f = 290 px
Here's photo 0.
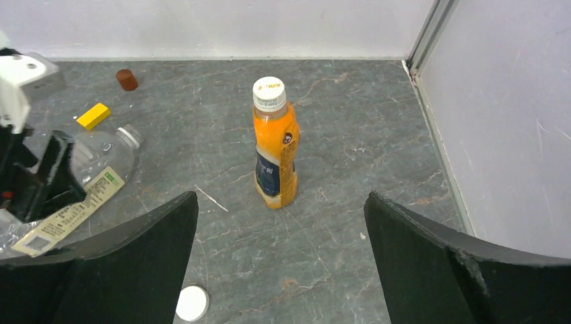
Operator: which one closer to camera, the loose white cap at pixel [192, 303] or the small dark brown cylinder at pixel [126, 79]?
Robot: the loose white cap
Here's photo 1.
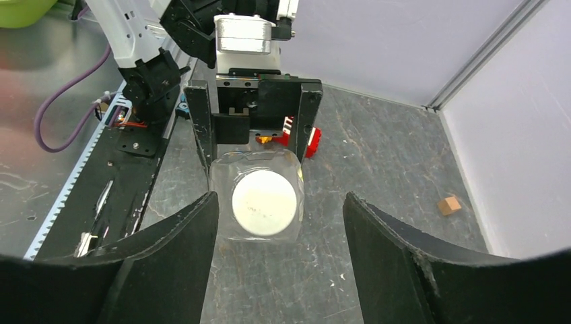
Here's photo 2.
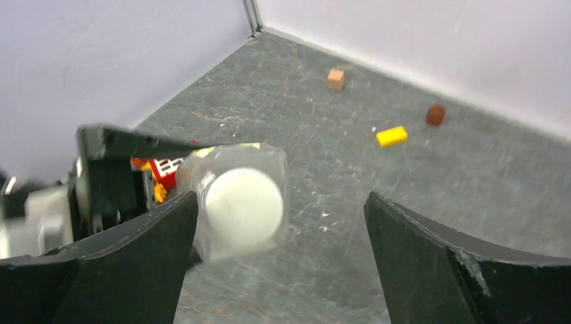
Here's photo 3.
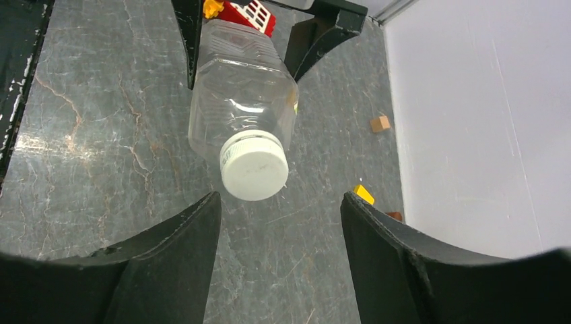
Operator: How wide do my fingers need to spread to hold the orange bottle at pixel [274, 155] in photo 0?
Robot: about 4.5 centimetres
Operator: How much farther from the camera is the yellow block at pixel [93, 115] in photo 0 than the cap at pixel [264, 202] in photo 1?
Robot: 33.1 centimetres
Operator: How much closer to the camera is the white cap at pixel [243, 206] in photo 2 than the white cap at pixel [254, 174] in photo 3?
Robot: 2.7 centimetres
